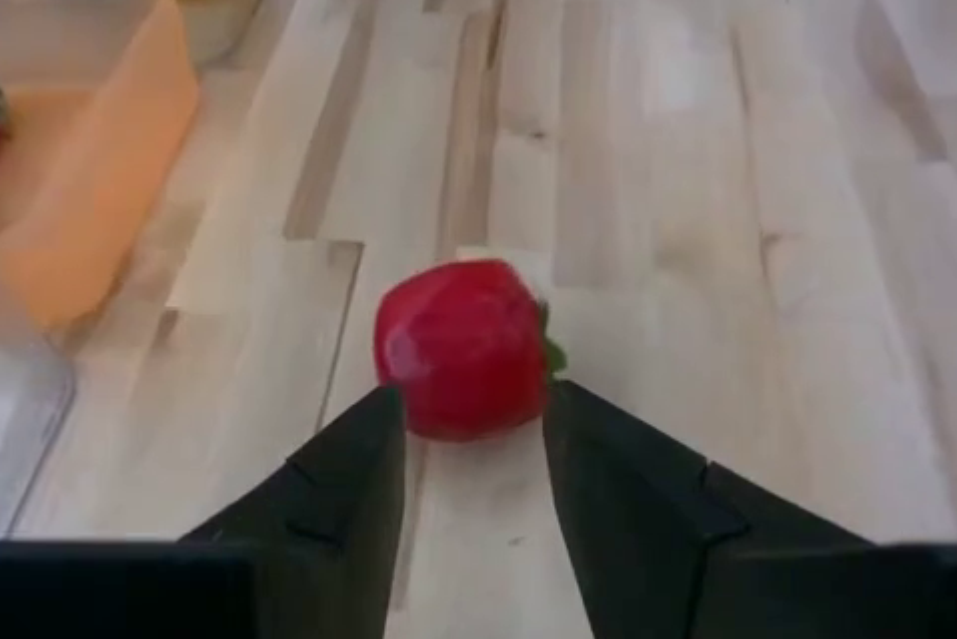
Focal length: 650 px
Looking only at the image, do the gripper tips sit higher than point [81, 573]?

Yep

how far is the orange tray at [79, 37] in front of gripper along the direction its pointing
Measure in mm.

307 mm

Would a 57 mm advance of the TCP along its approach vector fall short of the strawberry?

Yep

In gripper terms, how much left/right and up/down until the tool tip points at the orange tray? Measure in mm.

Left: 211 mm, up: 66 mm

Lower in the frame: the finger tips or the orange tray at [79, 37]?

The finger tips

